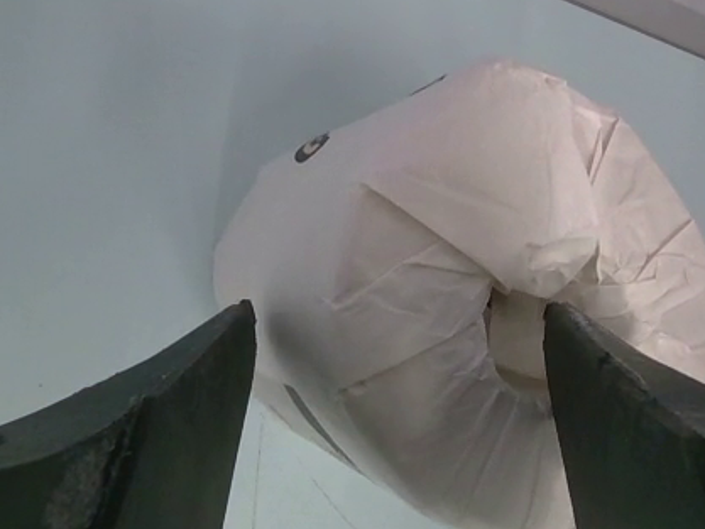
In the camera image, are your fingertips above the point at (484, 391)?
Yes.
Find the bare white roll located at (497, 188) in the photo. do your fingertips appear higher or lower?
In the photo, the fingertips appear lower than the bare white roll located at (497, 188).
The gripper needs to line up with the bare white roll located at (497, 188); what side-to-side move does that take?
About 2.0 centimetres right.
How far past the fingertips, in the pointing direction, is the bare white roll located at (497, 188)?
Roughly 0.8 centimetres.
